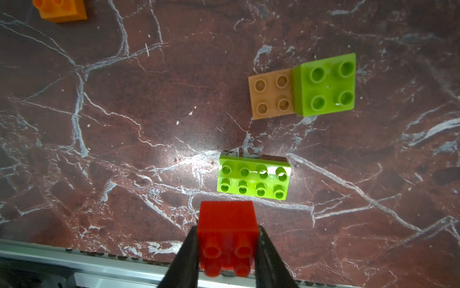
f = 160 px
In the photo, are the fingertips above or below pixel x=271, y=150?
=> Below
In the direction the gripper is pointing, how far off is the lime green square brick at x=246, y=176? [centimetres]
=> Roughly 5.1 cm
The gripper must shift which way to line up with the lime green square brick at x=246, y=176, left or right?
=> Right
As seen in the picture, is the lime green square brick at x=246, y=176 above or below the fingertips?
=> Above
